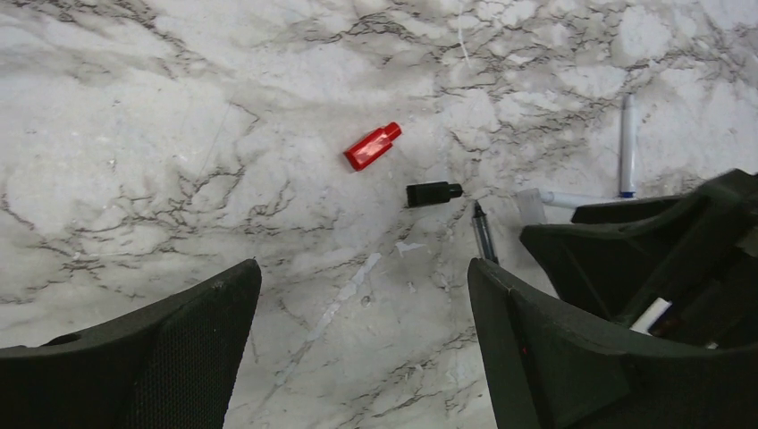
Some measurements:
Input: Would a leftward swipe starting at the white pen near (627, 187), as seen by the camera, head toward the red pen cap near (374, 145)?
Output: Yes.
Input: If this image were mirrored top-to-bottom, would the red pen cap near (374, 145) then be to the right or left of the white pen near (627, 187)?
Output: Left.
Input: After mirroring the image top-to-bottom, on which side of the gripper, right or left, would the black pen near (483, 227) sit?
Output: Right.
